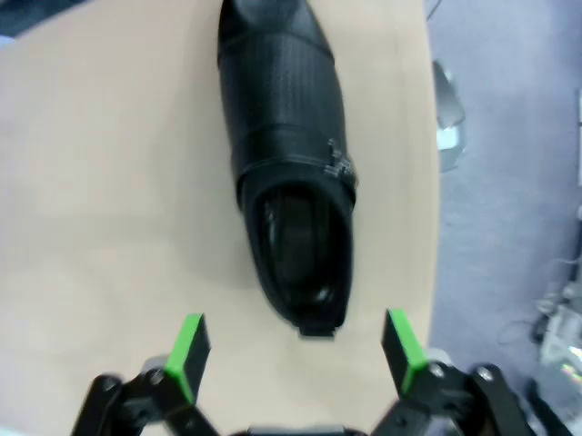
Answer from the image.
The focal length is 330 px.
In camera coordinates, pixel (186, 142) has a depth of 25.6 centimeters.
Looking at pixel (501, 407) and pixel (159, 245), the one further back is pixel (159, 245).
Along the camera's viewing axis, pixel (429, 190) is 28.4 centimeters out.
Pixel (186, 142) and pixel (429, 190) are 21.8 centimeters apart.
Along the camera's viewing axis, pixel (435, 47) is 105.0 centimeters out.
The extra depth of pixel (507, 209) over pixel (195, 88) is 104.3 centimeters.
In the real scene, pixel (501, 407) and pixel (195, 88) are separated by 27.3 centimeters, point to point.
